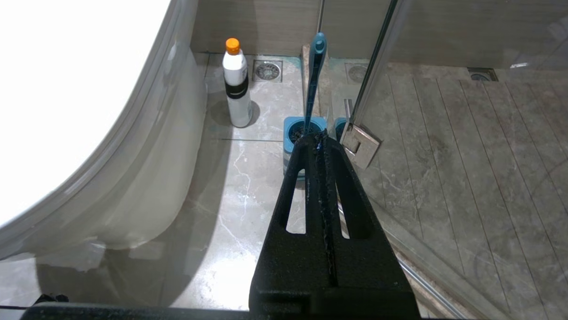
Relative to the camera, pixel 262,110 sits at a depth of 0.880 meters.
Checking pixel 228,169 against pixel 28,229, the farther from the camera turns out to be pixel 228,169.
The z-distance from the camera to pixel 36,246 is 0.349 meters.
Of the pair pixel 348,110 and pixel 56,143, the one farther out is pixel 348,110.
